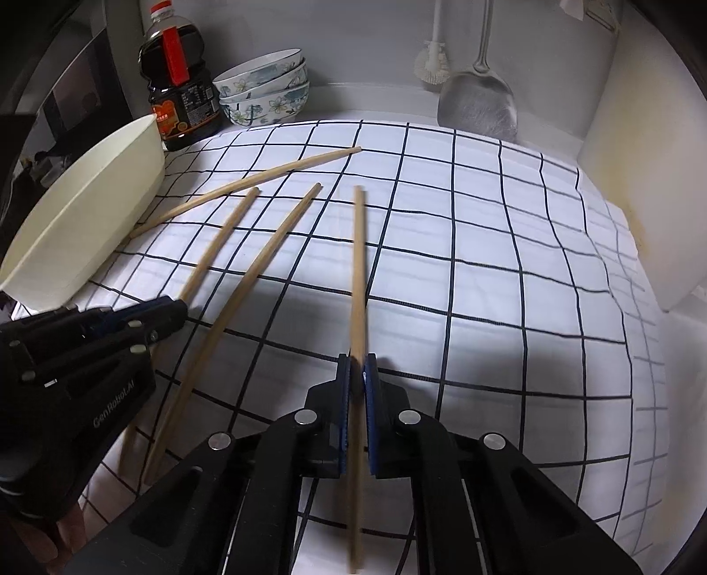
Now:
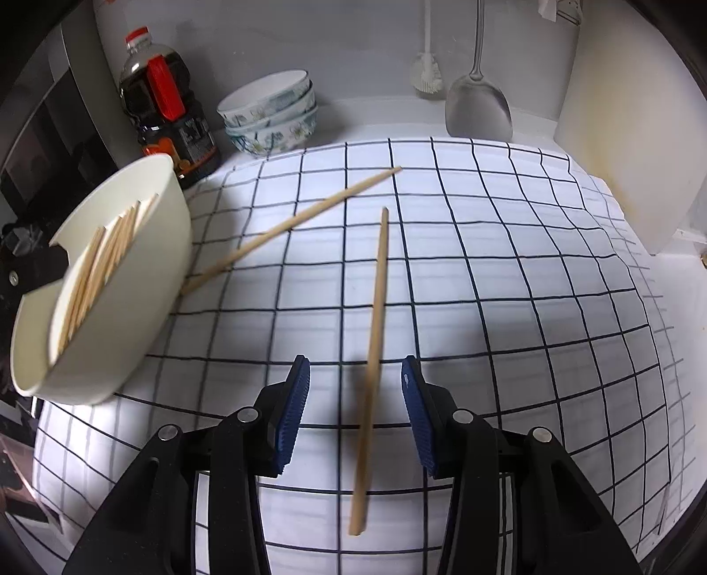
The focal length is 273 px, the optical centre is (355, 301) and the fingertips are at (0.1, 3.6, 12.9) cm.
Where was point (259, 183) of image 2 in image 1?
[227, 150]
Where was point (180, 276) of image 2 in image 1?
[131, 222]
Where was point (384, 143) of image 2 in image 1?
[355, 124]
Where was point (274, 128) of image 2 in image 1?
[254, 101]
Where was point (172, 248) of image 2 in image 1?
[127, 195]
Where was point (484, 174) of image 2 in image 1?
[458, 167]
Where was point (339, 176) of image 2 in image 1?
[296, 151]
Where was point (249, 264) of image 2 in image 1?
[182, 219]
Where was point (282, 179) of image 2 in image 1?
[247, 149]
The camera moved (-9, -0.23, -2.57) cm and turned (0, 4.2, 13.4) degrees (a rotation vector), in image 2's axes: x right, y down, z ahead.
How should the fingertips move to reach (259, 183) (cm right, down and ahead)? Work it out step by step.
Same point in image 1: (227, 150)
Lens distortion: too large to triangulate
Depth ≈ 25.7 cm
Right of the camera ≈ -10.2 cm
Down from the camera ≈ -12.5 cm
Offset = (right, down, depth) - fingertips = (-10.2, -12.5, 25.7) - (0.1, 3.6, 12.9) = (-10.3, -16.1, 12.8) cm
Would the fingertips close on that exact spot? no
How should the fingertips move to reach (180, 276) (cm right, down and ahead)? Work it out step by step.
Same point in image 1: (131, 222)
Lens distortion: too large to triangulate
Depth ≈ 19.0 cm
Right of the camera ≈ -14.4 cm
Down from the camera ≈ -2.0 cm
Offset = (right, down, depth) - fingertips = (-14.4, -2.0, 19.0) - (0.1, 3.6, 12.9) = (-14.5, -5.6, 6.1) cm
Would the fingertips close on that exact spot? no
